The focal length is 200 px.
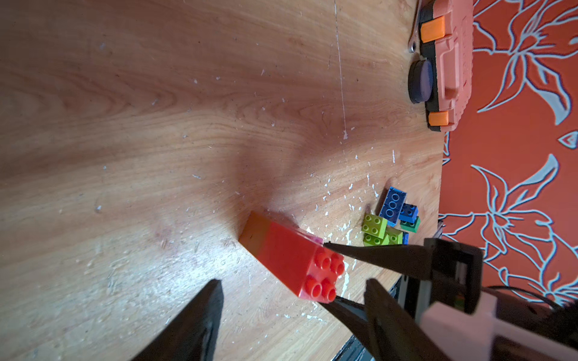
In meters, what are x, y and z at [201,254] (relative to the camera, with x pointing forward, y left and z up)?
(0.180, 0.081, -0.067)

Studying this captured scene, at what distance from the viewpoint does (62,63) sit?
130mm

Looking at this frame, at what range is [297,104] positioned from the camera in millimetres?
227

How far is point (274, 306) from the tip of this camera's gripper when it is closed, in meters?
0.154

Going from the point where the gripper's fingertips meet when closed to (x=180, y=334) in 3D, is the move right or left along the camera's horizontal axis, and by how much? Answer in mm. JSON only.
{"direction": "left", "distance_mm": 36}

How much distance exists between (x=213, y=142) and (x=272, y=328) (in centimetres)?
19.6

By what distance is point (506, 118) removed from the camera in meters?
0.539

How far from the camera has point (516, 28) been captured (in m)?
0.491

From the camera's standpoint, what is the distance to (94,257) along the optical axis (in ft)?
0.468

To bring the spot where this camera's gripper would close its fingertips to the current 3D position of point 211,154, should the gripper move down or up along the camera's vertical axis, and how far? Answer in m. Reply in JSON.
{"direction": "up", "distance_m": 0.068}

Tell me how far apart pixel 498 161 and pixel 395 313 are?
0.740m

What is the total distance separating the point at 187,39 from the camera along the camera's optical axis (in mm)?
167

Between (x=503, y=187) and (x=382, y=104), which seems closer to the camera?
(x=382, y=104)

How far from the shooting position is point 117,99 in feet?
0.477

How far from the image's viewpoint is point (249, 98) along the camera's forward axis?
19.7cm

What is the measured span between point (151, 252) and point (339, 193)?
20.7 cm

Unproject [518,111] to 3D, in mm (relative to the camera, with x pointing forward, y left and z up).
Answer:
(519, -581, 152)

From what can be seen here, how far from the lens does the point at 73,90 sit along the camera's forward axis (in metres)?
0.134

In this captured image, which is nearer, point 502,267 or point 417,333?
point 417,333

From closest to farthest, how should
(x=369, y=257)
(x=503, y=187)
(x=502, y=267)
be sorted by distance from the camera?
(x=369, y=257)
(x=503, y=187)
(x=502, y=267)

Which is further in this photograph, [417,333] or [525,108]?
[525,108]

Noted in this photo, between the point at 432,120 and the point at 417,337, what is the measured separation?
473 millimetres

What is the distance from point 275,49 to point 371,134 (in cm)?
17.2

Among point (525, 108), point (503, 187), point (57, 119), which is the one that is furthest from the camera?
point (503, 187)

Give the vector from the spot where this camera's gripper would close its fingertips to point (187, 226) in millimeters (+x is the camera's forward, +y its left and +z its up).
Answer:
(78, 90, 9)

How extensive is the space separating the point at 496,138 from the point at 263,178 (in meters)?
0.698

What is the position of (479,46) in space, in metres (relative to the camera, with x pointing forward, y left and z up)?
(0.546, -0.506, 0.326)
